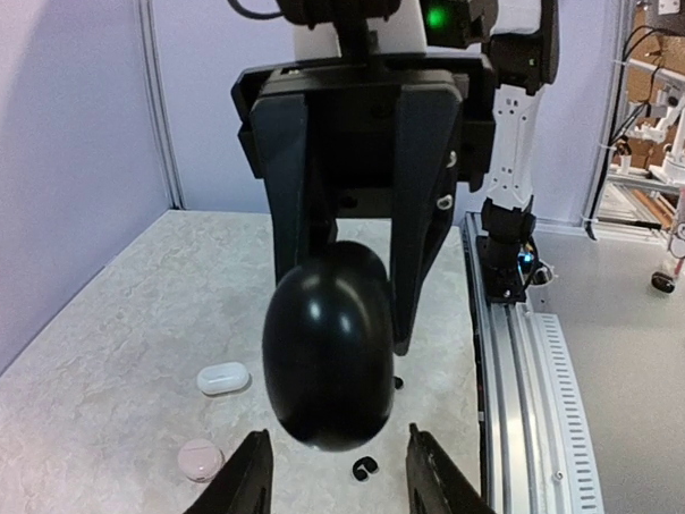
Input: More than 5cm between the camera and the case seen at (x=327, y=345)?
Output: yep
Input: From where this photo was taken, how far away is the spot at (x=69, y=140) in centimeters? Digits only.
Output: 58.2
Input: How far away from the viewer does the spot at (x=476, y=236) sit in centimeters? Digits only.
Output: 72.7
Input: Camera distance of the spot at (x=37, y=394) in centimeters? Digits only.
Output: 41.8
